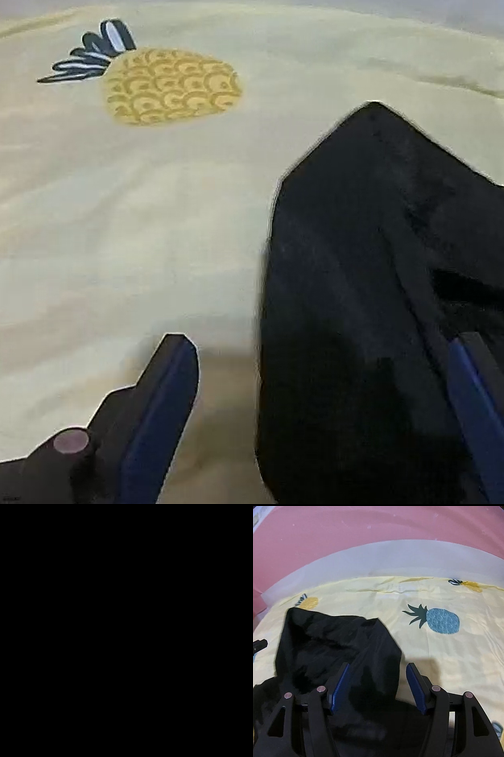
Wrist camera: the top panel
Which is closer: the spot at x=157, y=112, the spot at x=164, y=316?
the spot at x=164, y=316
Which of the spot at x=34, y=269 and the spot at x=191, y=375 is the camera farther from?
the spot at x=34, y=269
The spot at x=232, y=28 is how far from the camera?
17.1 in
